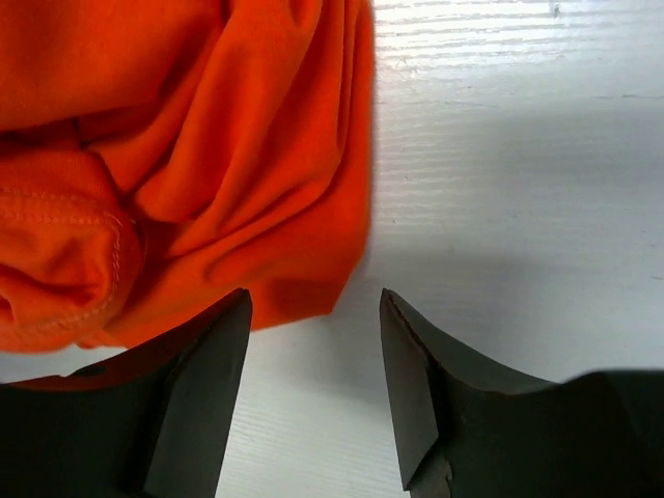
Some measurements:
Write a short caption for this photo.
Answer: A robot gripper reaches toward a rumpled orange-red cloth on a pale surface.
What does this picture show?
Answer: Two dark gripper fingers sit at the bottom of the view, with a bunched orange-red fabric item at the upper left on a whitish, wood-grained surface.
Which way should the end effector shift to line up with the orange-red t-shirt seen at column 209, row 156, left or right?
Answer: left
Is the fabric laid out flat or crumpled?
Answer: Crumpled, with loose folds
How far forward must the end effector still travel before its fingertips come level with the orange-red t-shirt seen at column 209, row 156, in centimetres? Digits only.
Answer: 2.4
